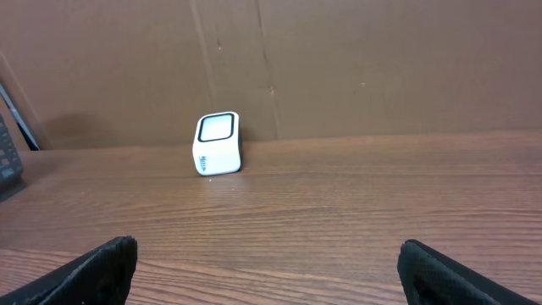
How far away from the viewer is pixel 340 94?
0.572 metres

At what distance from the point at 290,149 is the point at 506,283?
39.7 centimetres

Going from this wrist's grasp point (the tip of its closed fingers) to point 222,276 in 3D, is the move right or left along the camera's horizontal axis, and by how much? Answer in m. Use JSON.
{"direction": "left", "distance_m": 0.053}

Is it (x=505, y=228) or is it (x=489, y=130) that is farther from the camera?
(x=489, y=130)

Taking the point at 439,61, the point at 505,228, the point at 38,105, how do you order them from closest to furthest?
the point at 505,228 → the point at 439,61 → the point at 38,105

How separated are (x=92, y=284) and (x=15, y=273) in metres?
0.442

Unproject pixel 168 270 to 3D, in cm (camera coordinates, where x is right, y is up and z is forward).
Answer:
(-12.3, -14.6, 33.4)

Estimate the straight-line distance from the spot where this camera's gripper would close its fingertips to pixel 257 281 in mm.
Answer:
233

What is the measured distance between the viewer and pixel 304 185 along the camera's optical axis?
459mm

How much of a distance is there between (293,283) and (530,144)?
0.483m

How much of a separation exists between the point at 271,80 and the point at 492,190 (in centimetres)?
42.8

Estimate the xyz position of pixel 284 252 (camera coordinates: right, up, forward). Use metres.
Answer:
(0.020, -0.123, 0.334)

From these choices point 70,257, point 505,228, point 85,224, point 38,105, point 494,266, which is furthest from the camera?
point 38,105

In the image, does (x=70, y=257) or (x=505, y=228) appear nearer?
(x=505, y=228)

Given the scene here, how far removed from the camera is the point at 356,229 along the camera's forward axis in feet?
1.148

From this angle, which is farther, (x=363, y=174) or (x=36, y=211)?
(x=36, y=211)

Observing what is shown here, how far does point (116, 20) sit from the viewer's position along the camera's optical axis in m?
0.625

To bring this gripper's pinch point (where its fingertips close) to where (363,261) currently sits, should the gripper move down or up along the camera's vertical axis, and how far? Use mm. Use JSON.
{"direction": "down", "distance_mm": 87}

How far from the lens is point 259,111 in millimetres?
634

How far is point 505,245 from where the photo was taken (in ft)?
0.966

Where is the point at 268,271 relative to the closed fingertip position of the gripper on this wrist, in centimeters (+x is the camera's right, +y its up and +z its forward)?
(0.1, -10.2, 21.7)

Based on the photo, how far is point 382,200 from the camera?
1.286 ft

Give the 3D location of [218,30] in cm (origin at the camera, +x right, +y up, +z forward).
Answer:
(-10.4, 25.5, 57.5)

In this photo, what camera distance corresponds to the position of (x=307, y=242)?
0.341 meters

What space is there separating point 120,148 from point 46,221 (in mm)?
315

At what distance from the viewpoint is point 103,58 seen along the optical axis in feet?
2.227

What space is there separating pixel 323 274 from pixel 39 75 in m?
0.904
